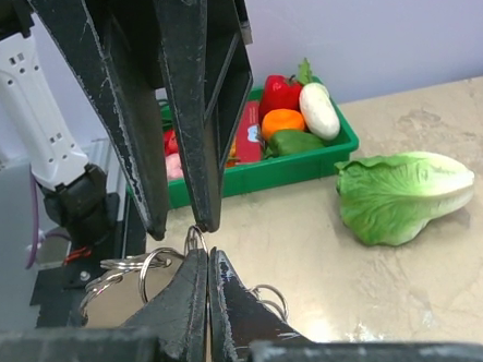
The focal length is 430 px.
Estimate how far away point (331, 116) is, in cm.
70.1
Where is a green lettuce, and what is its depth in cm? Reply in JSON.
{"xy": [391, 194], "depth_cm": 55.4}
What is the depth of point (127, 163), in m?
0.15
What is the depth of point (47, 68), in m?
0.80
